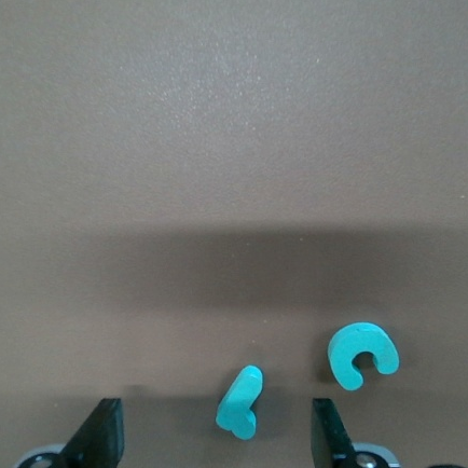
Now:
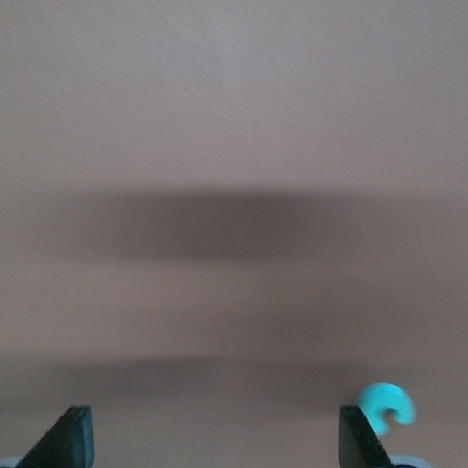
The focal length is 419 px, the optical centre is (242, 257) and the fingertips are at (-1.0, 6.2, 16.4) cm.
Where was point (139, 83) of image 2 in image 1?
out of view
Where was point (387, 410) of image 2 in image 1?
[364, 356]
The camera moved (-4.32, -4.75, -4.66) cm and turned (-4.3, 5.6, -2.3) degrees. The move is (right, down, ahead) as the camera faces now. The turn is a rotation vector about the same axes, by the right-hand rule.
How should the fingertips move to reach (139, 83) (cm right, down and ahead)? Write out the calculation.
Match in image 1: out of view, so can't triangulate
Depth ≈ 16.7 cm
Right of the camera = (x - centre x) × depth / focal length = (139 - 242) × 16.7 / 419 = -4.1 cm
Down from the camera = (y - centre y) × depth / focal length = (83 - 257) × 16.7 / 419 = -6.9 cm
Offset = (right, down, depth) - fingertips = (-4.1, -6.9, 16.7) - (-1.0, 6.2, 16.4) = (-3.1, -13.1, 0.3) cm
Between the fingers? no
